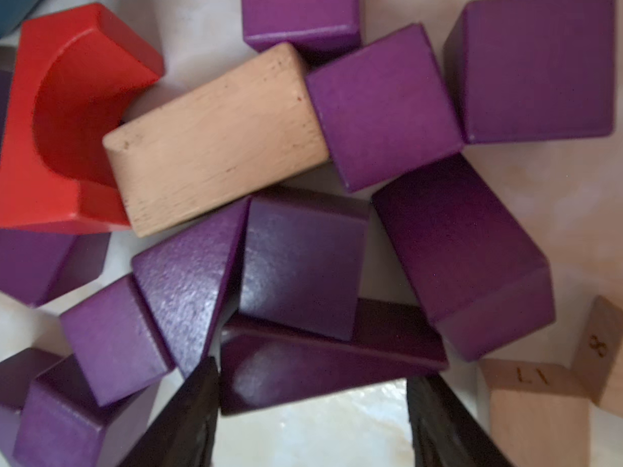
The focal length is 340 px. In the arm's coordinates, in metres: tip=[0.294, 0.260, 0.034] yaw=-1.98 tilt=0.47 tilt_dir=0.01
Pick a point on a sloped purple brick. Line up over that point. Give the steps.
Sloped purple brick: pixel (326, 362)
Where the gripper would land: (311, 377)
Gap right in the image ~ 0.006 m
Gap up in the image ~ 0.009 m
Image right, in the arm's axes = (cos(yaw), sin(yaw)) = (cos(-1.98), sin(-1.98)) = (-0.398, -0.917)
Image up, in the arm's axes = (-sin(yaw), cos(yaw)) = (0.917, -0.398)
Move = gap right * image right + gap up * image up = 0.006 * (-0.398, -0.917) + 0.009 * (0.917, -0.398) = (0.006, -0.009) m
Target = tip + move = (0.294, 0.260) + (0.006, -0.009) = (0.300, 0.251) m
Distance to move = sqrt(0.006**2 + (-0.009)**2) = 0.011 m
Lined up before the move (within 0.02 m)? 0.011 < 0.02, so yes
